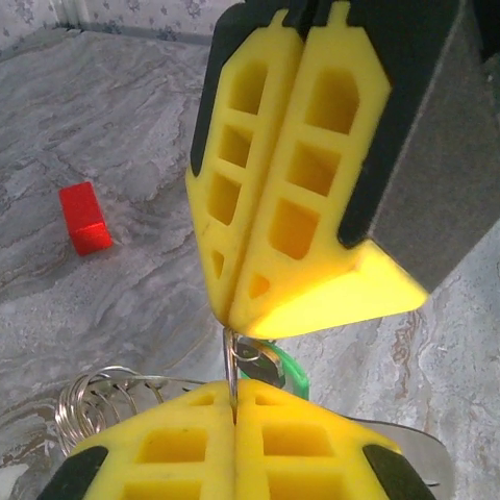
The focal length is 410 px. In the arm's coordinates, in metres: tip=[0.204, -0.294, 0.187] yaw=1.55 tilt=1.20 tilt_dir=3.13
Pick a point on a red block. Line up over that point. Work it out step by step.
Red block: pixel (86, 226)
Where the gripper would land: below the image
Offset right in the image ≈ -0.123 m
Offset up in the image ≈ 0.203 m
Image right, in the arm's axes = (cos(yaw), sin(yaw)) = (cos(1.55), sin(1.55)) = (0.021, 1.000)
Image up, in the arm's axes = (-sin(yaw), cos(yaw)) = (-1.000, 0.021)
Move = offset right * image right + offset up * image up = -0.123 * (0.021, 1.000) + 0.203 * (-1.000, 0.021) = (-0.206, -0.119) m
Goal = tip + move = (0.204, -0.294) + (-0.206, -0.119) = (-0.002, -0.413) m
Length of the move = sqrt((-0.206)^2 + (-0.119)^2) = 0.238 m
Lined up to begin with (within 0.02 m)? 0.238 >= 0.02, so no
